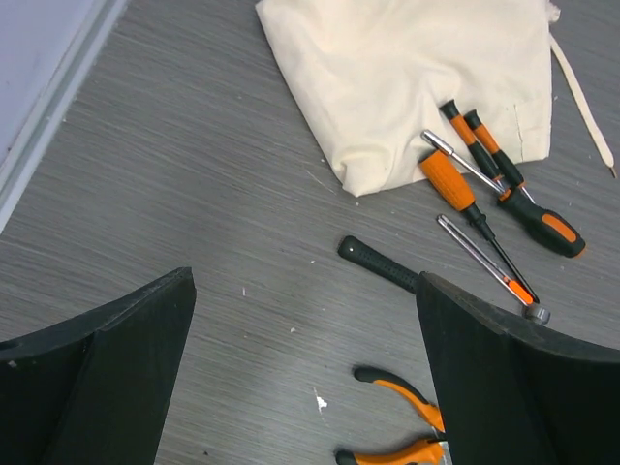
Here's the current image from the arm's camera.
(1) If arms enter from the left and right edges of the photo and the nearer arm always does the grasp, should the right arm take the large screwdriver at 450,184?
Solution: Yes.
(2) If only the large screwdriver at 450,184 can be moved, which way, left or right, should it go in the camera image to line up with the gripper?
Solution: Left.
